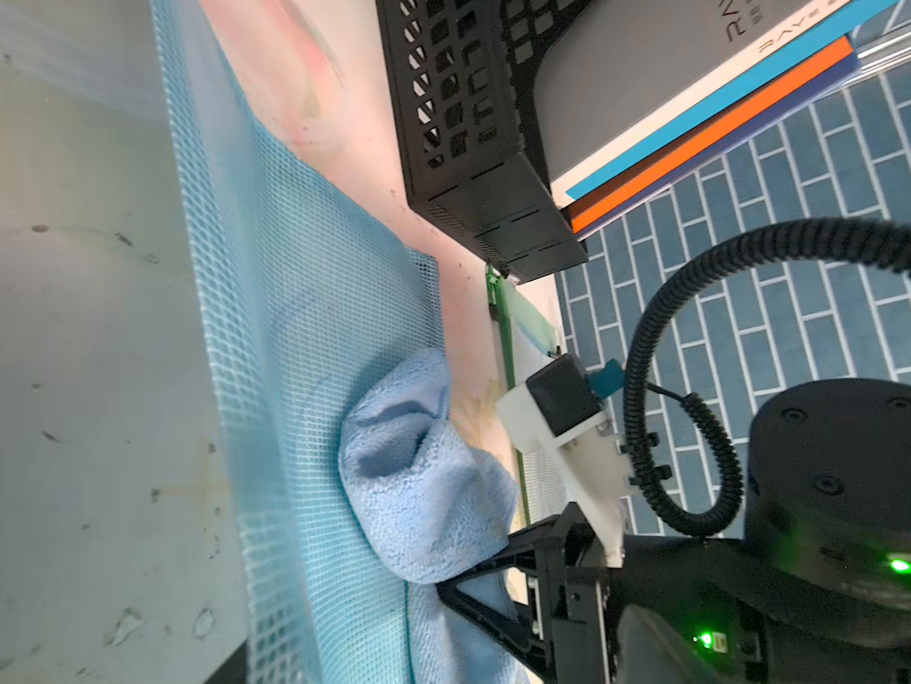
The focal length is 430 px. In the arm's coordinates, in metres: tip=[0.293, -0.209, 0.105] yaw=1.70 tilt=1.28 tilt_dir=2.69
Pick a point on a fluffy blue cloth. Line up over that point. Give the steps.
Fluffy blue cloth: pixel (431, 491)
Where the gripper would land: (192, 618)
Error right in the picture ~ 0.079 m
Error up in the picture ~ 0.048 m
Picture right, in the arm's axes = (cos(yaw), sin(yaw)) = (cos(1.70), sin(1.70)) = (-0.129, 0.992)
Picture up, in the arm's axes = (-sin(yaw), cos(yaw)) = (-0.992, -0.129)
Move = error right * picture right + error up * picture up = 0.079 * (-0.129, 0.992) + 0.048 * (-0.992, -0.129) = (-0.058, 0.072) m
New position = tip + move = (0.293, -0.209) + (-0.058, 0.072) = (0.235, -0.137) m
Distance to move = sqrt((-0.058)**2 + 0.072**2) = 0.092 m
Lined up before moving (within 0.02 m)? 0.092 >= 0.02, so no
